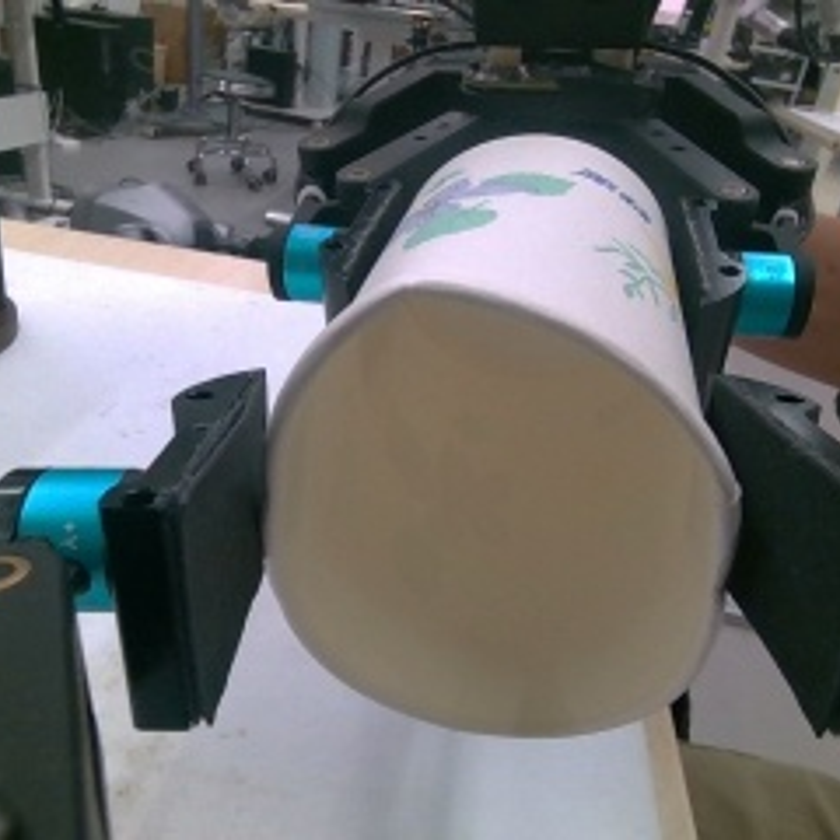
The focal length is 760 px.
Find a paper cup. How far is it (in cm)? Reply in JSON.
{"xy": [502, 484], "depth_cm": 8.5}
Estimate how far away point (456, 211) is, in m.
0.099
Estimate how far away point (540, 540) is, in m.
0.086
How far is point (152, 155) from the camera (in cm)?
347.9
